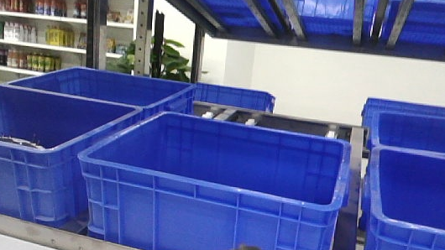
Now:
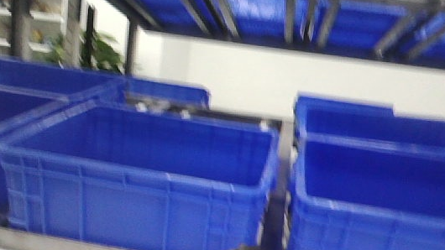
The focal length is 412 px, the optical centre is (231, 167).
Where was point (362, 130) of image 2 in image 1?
[441, 139]
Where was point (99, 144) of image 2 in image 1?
[169, 153]
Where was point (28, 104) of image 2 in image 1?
[104, 112]
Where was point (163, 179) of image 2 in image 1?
[232, 192]
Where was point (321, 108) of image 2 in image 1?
[394, 113]
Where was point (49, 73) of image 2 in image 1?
[123, 81]
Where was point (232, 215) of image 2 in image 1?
[304, 232]
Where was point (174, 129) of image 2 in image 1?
[241, 139]
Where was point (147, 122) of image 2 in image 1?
[214, 131]
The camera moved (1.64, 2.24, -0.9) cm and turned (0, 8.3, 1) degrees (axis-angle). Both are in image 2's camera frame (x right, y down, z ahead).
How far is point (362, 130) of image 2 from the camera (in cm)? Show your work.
In image 1: (441, 139)
Lens distortion: small
Without the rotation = (441, 139) rotated by (0, -8.3, -1) degrees = (370, 138)
Disparity in x = 370 − 362 = 8 px, too small to triangulate
Depth ≈ 114.4 cm
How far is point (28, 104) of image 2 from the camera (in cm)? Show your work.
In image 1: (104, 112)
Lens distortion: small
Without the rotation = (104, 112) rotated by (0, -8.3, -1) degrees = (34, 112)
Disparity in y = 112 − 104 = 8 px, too small to triangulate
Depth ≈ 93.7 cm
